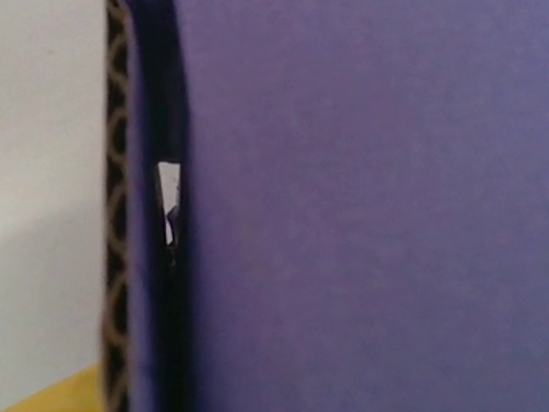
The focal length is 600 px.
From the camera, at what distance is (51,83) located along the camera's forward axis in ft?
0.580

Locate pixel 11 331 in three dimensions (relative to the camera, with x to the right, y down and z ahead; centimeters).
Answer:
(-8.0, 3.9, 17.9)

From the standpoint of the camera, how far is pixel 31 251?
17.9 centimetres

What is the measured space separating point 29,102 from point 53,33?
0.023 meters

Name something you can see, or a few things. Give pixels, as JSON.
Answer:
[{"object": "doubled upright wall", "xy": [139, 248]}, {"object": "purple panel", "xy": [423, 217]}]

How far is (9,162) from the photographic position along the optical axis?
0.175 meters

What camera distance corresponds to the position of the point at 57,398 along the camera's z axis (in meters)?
0.075

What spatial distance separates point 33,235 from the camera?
0.586ft

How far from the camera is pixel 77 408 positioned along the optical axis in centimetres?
7.2

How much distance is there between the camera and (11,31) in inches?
6.81

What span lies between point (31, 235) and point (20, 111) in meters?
0.039

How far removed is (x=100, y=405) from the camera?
7.4 cm

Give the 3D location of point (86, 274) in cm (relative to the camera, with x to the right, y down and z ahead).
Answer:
(-5.8, 2.1, 18.3)
